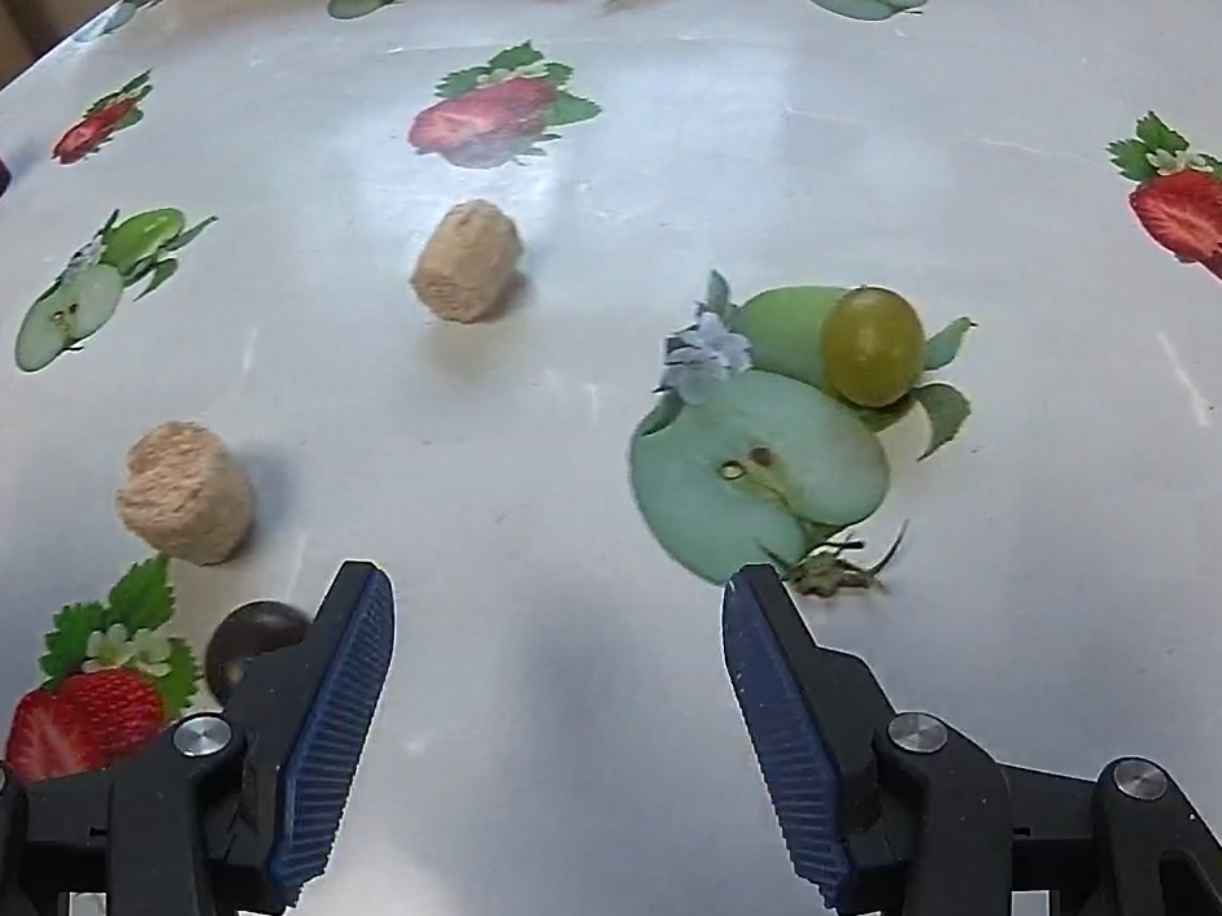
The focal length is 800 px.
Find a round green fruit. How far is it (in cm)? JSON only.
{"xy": [873, 340], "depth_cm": 17.0}
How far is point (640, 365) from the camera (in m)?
0.204
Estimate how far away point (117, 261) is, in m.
0.293
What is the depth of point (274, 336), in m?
0.240
